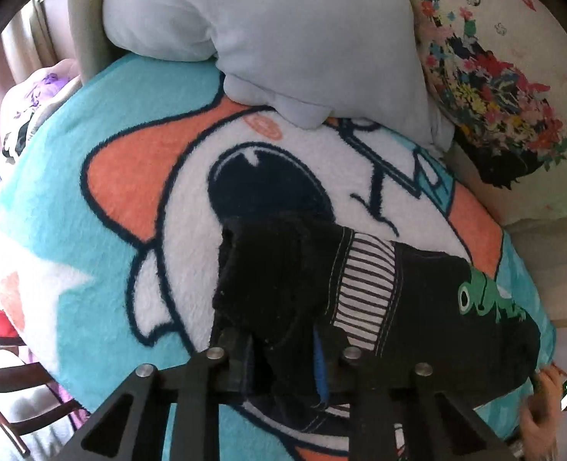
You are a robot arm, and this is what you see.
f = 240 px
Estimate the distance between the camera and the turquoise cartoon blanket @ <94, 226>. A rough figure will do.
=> 13cm.
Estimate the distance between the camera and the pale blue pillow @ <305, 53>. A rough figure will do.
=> 15cm.
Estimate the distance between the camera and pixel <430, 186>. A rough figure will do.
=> 22cm.
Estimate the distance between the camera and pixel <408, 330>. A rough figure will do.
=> 15cm.
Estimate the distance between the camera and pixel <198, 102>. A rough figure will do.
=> 19cm.
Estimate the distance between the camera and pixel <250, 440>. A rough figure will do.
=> 11cm.
